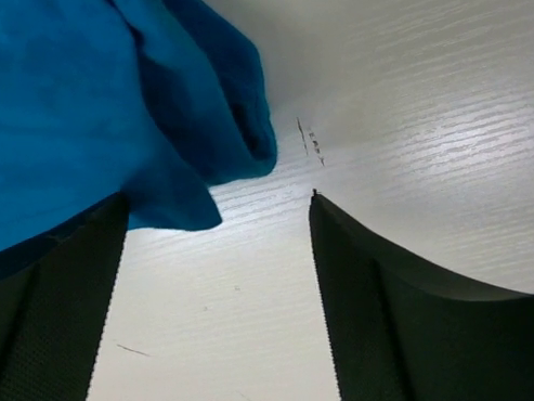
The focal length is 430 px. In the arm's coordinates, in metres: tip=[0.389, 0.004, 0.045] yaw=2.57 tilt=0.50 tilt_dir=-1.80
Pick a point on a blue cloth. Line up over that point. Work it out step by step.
Blue cloth: at (8, 53)
Spot straight below the gripper: (218, 200)
Gap right in the image ≈ -0.077 m
Gap up in the image ≈ 0.048 m
Image right, in the arm's axes = (cos(yaw), sin(yaw)) = (cos(2.57), sin(2.57)) = (-0.841, 0.541)
Image up, in the arm's axes = (-sin(yaw), cos(yaw)) = (-0.541, -0.841)
Move = gap right · image right + gap up · image up = -0.077 · (-0.841, 0.541) + 0.048 · (-0.541, -0.841) = (0.039, -0.082) m
Goal = tip + move = (0.389, 0.004) + (0.039, -0.082) = (0.428, -0.078) m
Distance to move = √(0.039² + (-0.082)²) = 0.091 m
Lined up before moving (within 0.02 m)? 0.091 ≥ 0.02, so no
